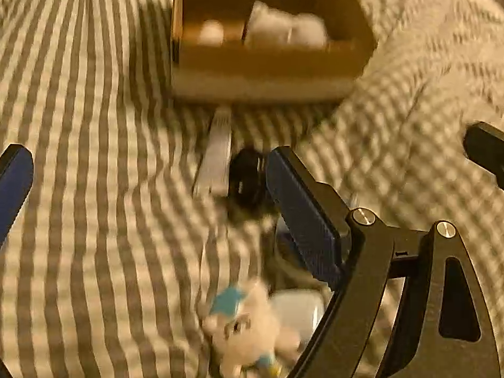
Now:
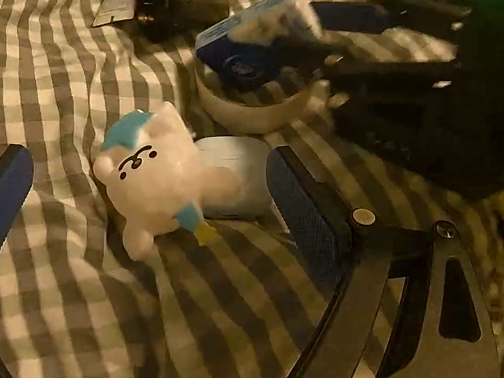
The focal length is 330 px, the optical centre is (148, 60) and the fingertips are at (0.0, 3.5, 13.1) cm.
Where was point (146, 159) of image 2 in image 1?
[243, 328]
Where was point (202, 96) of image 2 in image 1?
[278, 262]
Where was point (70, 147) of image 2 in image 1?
[188, 311]
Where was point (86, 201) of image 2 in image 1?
[197, 346]
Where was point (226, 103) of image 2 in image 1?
[296, 270]
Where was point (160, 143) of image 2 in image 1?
[252, 315]
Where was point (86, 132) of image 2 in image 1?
[197, 298]
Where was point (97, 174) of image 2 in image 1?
[205, 328]
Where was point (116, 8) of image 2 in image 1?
[212, 178]
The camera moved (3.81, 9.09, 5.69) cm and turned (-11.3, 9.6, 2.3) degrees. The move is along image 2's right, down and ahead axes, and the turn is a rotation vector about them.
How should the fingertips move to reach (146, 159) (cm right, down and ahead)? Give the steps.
Match in image 1: (243, 328)
Lens distortion: too large to triangulate
Estimated depth ≈ 12.9 cm
Right of the camera = (x - centre x) · depth / focal length = (146 - 148) · 12.9 / 330 = -0.1 cm
Down from the camera = (y - centre y) · depth / focal length = (159 - 60) · 12.9 / 330 = 3.9 cm
Offset = (right, down, depth) - fingertips = (-0.1, 3.9, 12.9) - (0.0, 3.5, 13.1) = (-0.1, 0.4, -0.2) cm
Between the fingers? yes
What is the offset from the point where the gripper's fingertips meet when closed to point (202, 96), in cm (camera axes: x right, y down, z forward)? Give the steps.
Match in image 1: (278, 262)
Lens distortion: too large to triangulate
Estimated depth ≈ 20.0 cm
Right of the camera = (x - centre x) · depth / focal length = (202 - 148) · 20.0 / 330 = 3.3 cm
Down from the camera = (y - centre y) · depth / focal length = (96 - 60) · 20.0 / 330 = 2.2 cm
Offset = (right, down, depth) - fingertips = (3.3, 2.2, 20.0) - (0.0, 3.5, 13.1) = (3.3, -1.3, 6.9) cm
Between the fingers? no
